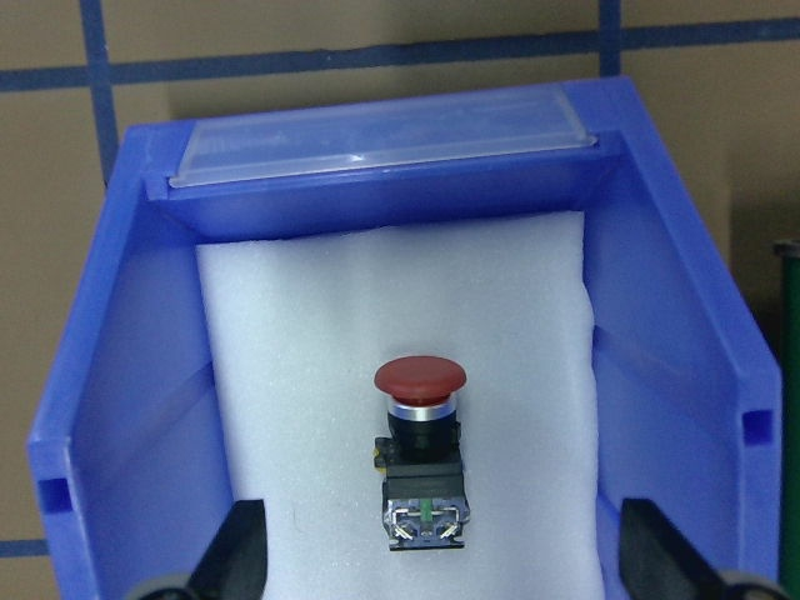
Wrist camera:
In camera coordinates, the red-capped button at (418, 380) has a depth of 23.1 centimetres.
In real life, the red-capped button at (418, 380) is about 3.7 centimetres long.
